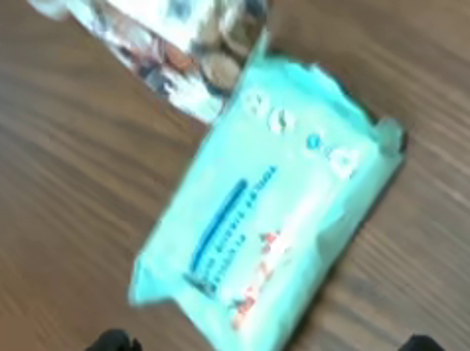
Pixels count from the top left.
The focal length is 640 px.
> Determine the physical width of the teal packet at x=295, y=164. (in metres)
Around 0.070 m across.
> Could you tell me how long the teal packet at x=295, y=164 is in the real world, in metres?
Probably 0.110 m.
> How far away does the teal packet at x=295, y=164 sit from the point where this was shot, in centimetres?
Depth: 23.9 cm.
